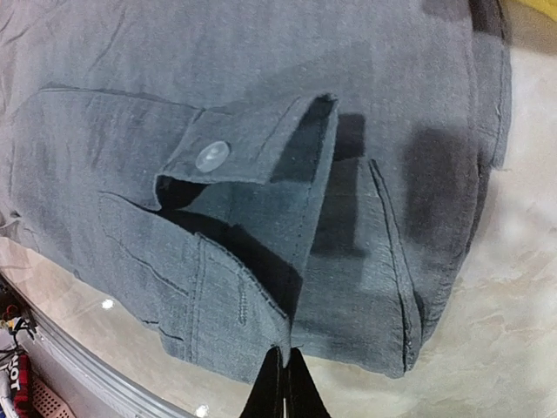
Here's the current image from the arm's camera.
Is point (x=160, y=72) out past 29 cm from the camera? No
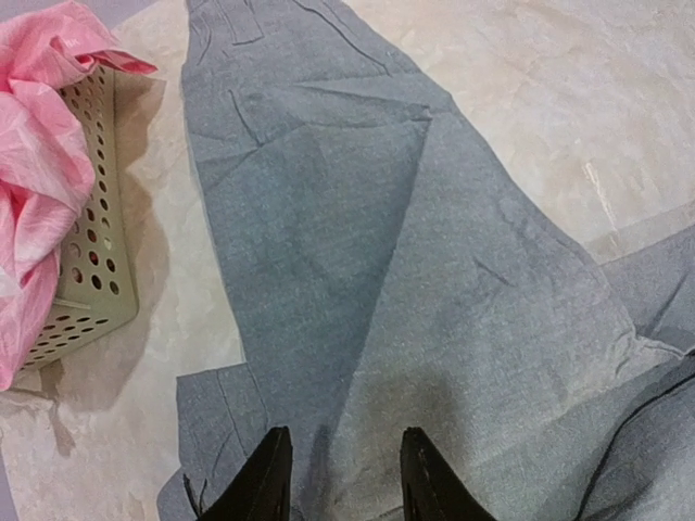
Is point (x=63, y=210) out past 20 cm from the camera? No
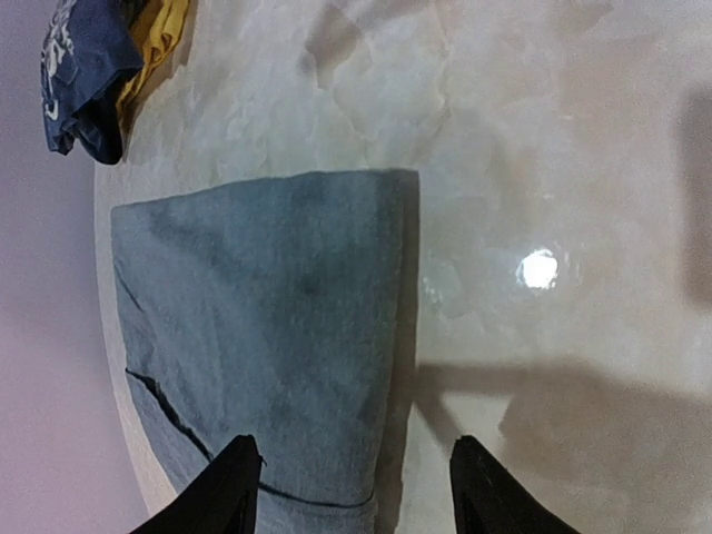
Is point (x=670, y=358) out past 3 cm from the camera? Yes
